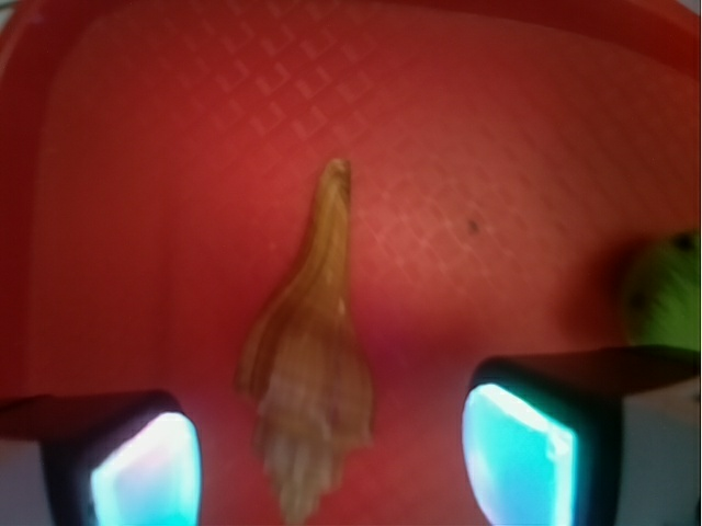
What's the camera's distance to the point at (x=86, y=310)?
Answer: 10 centimeters or so.
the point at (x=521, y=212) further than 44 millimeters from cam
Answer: yes
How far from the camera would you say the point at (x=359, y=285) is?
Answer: Close to 10 centimeters.
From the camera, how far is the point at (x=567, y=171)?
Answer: Somewhere near 10 centimeters.
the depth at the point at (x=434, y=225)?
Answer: About 10 centimeters from the camera.
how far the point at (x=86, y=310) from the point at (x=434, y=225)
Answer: Close to 10 centimeters.
